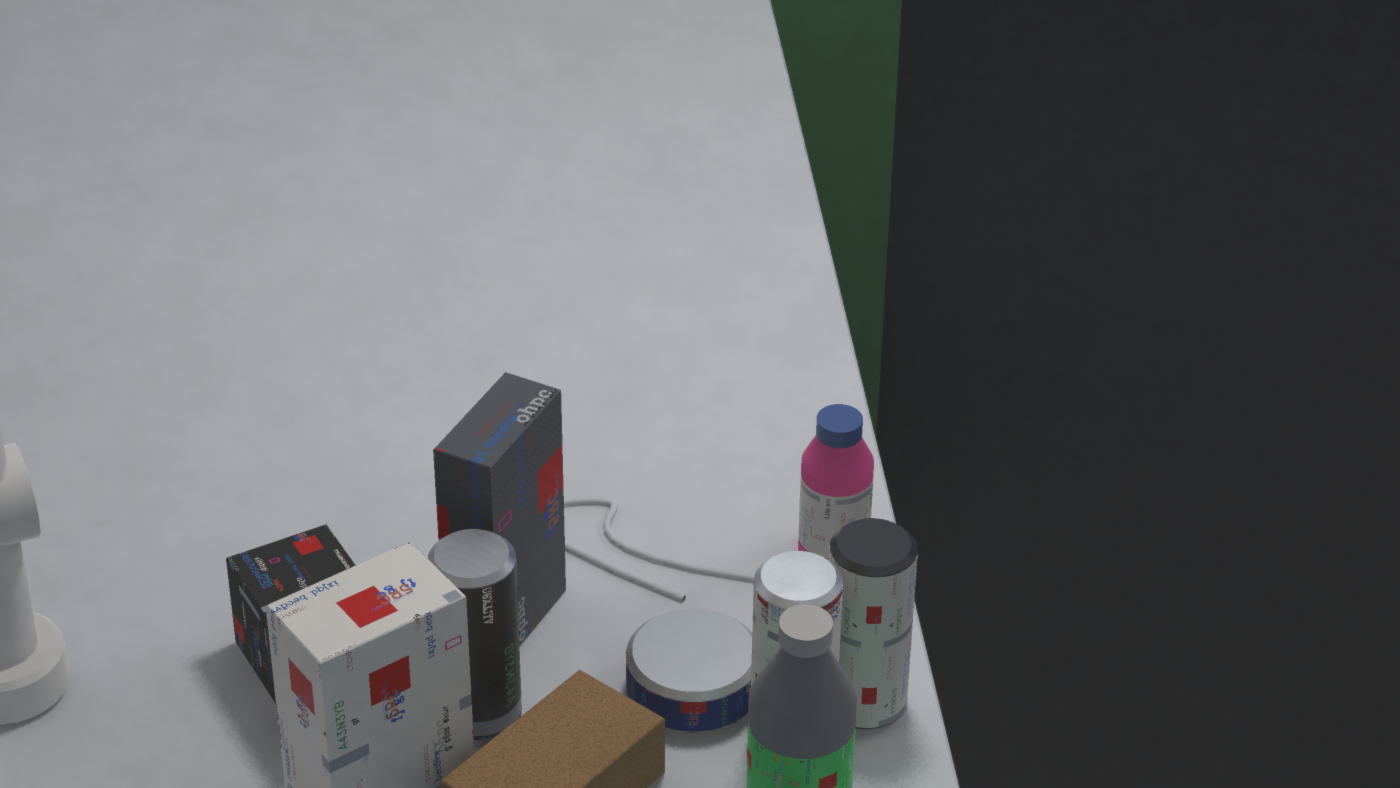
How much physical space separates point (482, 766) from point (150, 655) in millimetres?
270

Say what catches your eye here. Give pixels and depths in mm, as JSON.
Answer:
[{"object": "can", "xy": [876, 615], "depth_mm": 1790}]

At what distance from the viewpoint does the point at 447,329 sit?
7.160ft

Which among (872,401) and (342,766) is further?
(872,401)

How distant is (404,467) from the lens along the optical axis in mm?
2054

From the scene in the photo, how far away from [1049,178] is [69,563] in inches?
83.29

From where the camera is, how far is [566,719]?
70.50 inches

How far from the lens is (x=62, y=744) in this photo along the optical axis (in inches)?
72.29

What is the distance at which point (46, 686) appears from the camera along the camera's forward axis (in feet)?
6.05

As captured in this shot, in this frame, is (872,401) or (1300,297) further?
(1300,297)

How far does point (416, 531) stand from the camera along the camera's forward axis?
2.00 meters

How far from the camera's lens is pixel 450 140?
7.824ft

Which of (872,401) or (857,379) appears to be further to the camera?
(872,401)

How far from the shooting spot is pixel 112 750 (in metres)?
1.83

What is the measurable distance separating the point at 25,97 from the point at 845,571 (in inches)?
38.49

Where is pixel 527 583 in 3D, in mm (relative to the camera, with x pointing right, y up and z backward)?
(-110, -121, -1892)

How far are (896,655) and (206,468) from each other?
20.80 inches

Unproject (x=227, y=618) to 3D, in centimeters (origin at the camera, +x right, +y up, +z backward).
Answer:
(-30.7, -14.6, -192.9)
